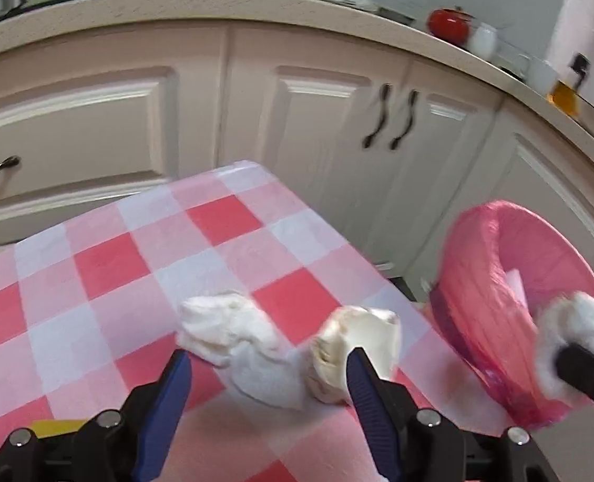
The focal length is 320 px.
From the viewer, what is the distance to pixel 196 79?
37.7cm

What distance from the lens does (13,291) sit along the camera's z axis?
19.1 centimetres

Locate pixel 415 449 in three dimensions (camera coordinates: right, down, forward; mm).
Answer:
(32, 52, 67)

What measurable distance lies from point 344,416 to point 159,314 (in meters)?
0.15

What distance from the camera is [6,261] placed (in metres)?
0.21

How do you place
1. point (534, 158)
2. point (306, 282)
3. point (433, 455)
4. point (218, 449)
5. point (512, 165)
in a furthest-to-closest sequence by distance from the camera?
1. point (512, 165)
2. point (534, 158)
3. point (306, 282)
4. point (218, 449)
5. point (433, 455)

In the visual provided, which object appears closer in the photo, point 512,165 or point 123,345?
point 123,345

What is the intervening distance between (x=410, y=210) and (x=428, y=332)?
56.7cm

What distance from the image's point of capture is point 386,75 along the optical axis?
0.47 m

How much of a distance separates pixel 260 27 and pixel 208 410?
0.42m

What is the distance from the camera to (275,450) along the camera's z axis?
0.548 ft

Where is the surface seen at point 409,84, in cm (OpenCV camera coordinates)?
(19.9, -27.6, 49.8)

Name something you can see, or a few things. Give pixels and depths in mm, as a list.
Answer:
- crumpled cream paper bag (378,336): 175 mm

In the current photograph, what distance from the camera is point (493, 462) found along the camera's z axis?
6.0 centimetres

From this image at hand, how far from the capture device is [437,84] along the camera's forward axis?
513 millimetres

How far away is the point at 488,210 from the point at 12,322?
0.43 meters

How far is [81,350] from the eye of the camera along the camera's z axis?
0.586 ft

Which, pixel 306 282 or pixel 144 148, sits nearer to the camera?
pixel 306 282
